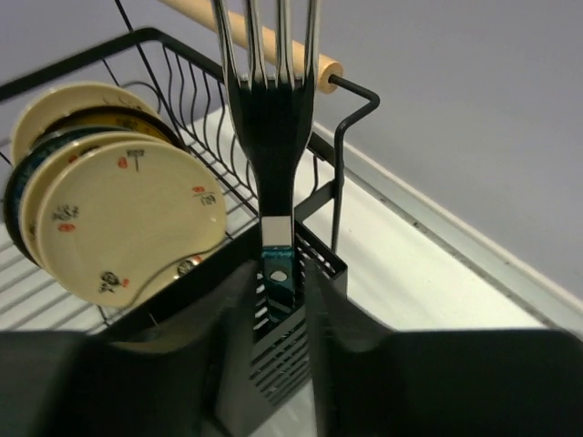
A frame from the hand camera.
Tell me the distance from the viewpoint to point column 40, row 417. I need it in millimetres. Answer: 29 millimetres.
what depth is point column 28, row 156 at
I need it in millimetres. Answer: 275 millimetres.
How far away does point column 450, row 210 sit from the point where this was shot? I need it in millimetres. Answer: 370 millimetres.
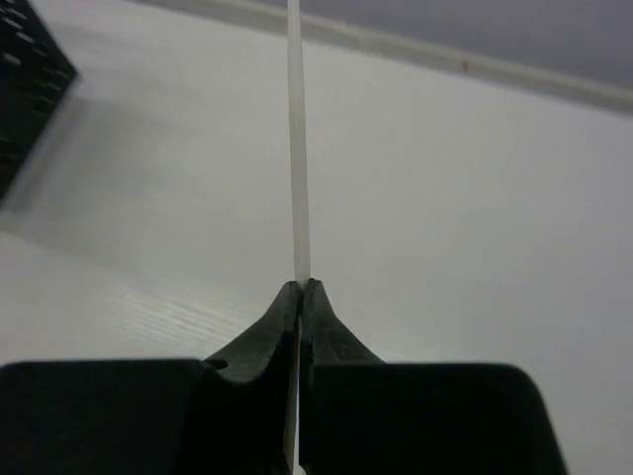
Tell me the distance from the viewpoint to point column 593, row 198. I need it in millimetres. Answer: 356 millimetres.
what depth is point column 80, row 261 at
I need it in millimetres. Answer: 344 millimetres.
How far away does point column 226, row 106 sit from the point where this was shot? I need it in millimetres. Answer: 395 millimetres.
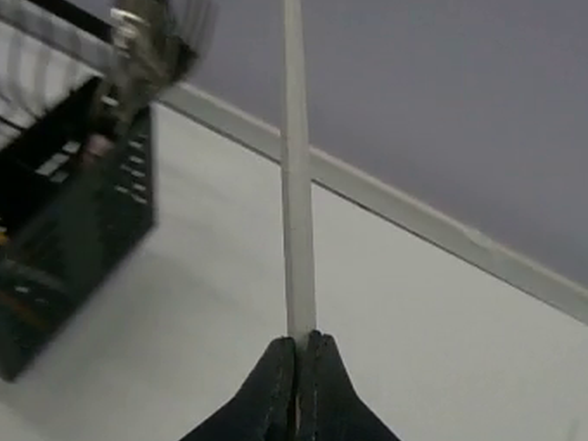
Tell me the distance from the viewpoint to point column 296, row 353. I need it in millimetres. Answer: 129 millimetres.
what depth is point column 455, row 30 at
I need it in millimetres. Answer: 501 millimetres.
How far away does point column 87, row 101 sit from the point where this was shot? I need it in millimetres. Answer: 435 millimetres.
